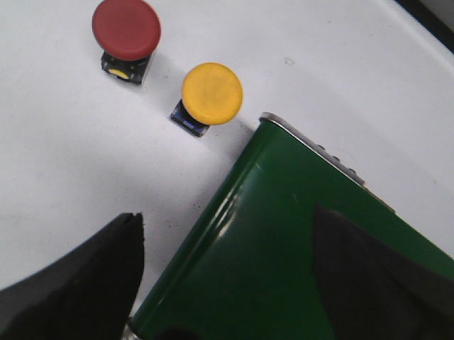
Could a parallel gripper set to 2 centimetres close around the yellow button @ (211, 91)? (Y/N)
N.
What is the true 3D distance from the red button @ (126, 27) to the yellow button @ (211, 91)? In cm, please.
6
I'd like the distance from the camera to the red button @ (126, 27). In cm, please.
20
Compute the depth of the yellow button @ (211, 91) in camera coordinates. In cm, please.
21
